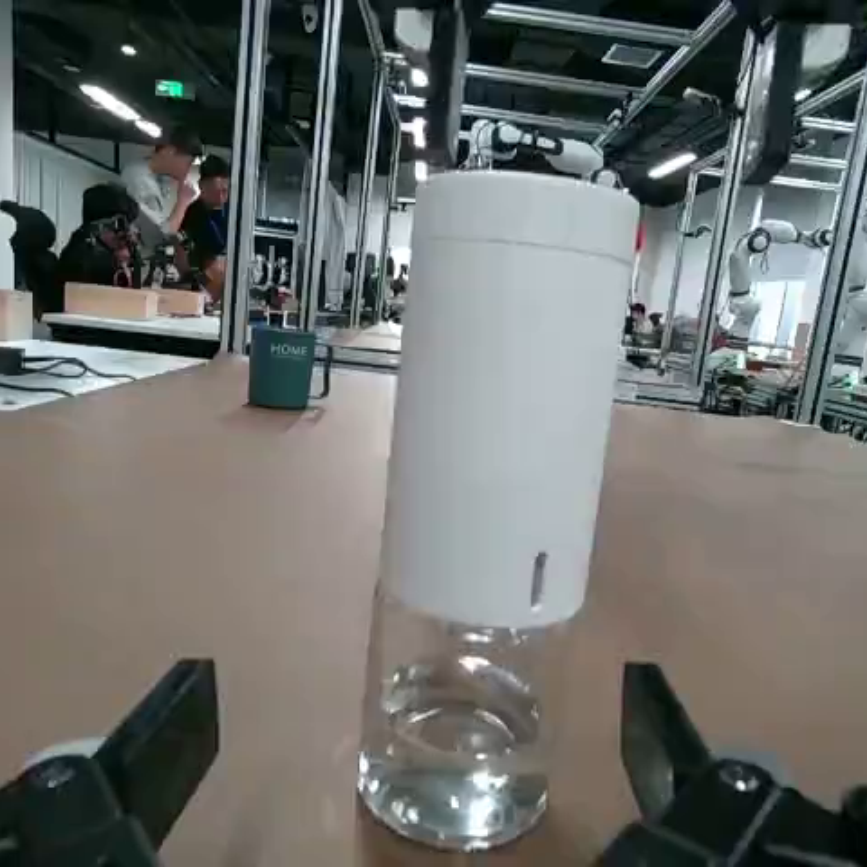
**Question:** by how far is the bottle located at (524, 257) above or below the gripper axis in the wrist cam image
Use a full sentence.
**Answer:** In the tool frame, the up-or-down offset from the tool line to the bottle located at (524, 257) is 9.2 cm up.

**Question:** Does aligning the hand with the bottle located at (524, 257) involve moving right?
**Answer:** Yes

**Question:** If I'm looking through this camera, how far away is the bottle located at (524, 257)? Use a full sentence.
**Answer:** From the viewpoint of this photo, the bottle located at (524, 257) is 15.8 cm away.

